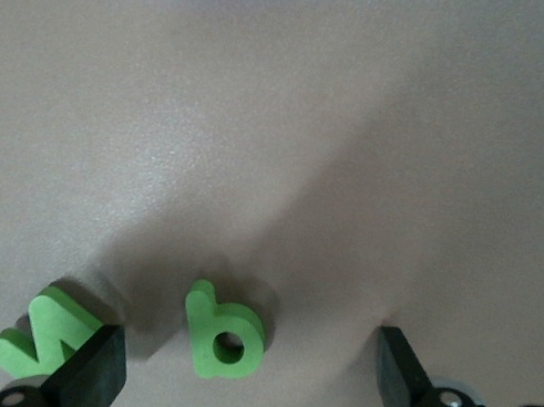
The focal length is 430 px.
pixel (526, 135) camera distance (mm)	128
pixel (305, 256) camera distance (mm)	143
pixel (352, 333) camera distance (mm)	148
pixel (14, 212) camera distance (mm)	145
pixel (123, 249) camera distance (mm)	146
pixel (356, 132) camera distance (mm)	131
